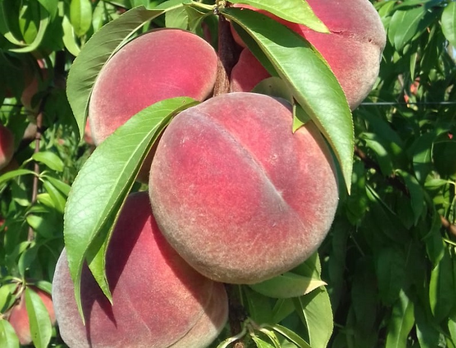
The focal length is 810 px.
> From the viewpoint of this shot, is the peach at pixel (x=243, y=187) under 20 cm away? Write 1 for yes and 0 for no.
0
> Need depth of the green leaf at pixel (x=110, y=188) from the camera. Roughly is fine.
About 33 cm from the camera.
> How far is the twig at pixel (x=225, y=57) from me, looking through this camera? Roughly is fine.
The depth is 38 cm.
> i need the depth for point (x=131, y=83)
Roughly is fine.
Somewhere near 36 cm.
